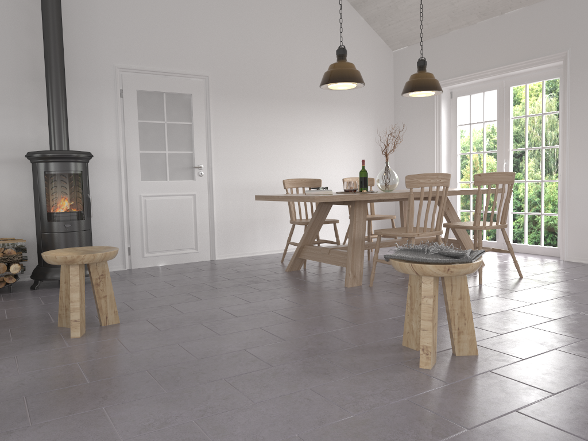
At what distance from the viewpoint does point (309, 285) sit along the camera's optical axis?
13.9ft

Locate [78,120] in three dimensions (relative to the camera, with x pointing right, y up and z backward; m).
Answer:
(-2.11, 0.98, -4.98)

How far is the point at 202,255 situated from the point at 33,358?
318cm

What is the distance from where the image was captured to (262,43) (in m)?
5.99

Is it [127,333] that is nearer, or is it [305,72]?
[127,333]

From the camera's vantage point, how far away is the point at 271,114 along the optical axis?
20.0 feet

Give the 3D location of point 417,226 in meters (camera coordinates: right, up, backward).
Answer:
(0.92, -0.04, -3.80)

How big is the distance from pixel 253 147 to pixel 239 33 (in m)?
1.31

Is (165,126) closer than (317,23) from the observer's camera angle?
Yes

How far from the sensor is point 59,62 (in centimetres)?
446

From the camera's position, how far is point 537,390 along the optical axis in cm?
204

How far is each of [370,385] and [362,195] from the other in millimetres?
2215

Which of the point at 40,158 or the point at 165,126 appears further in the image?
the point at 165,126

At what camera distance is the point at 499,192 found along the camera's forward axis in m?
5.06

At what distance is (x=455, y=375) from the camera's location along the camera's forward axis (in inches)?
87.1

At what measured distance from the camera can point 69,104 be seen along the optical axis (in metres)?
4.93

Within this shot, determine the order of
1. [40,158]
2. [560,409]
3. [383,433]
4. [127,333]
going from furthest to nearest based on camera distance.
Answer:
[40,158] > [127,333] > [560,409] > [383,433]

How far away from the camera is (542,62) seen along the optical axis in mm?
5254

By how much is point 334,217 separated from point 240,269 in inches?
77.2

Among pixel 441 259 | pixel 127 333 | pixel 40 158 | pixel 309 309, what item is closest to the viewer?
pixel 441 259

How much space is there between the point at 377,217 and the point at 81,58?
3.41 m

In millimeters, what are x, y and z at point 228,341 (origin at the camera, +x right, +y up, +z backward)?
(-358, -660, -2769)

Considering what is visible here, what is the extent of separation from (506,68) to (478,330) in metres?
3.79
